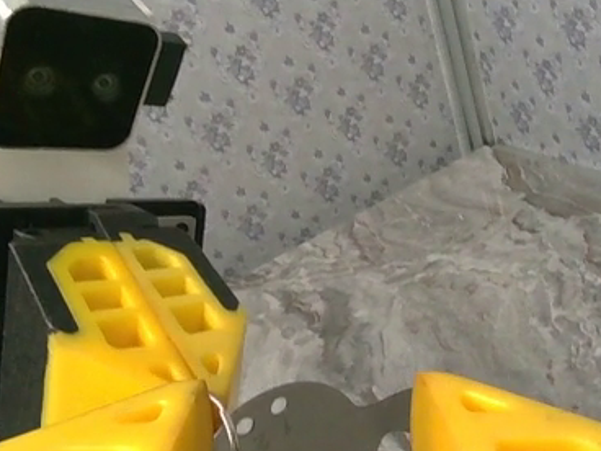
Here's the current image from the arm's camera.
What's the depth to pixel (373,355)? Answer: around 58.8 cm
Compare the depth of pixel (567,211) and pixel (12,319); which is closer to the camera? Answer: pixel (12,319)
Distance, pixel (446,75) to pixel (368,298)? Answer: around 38.9 cm
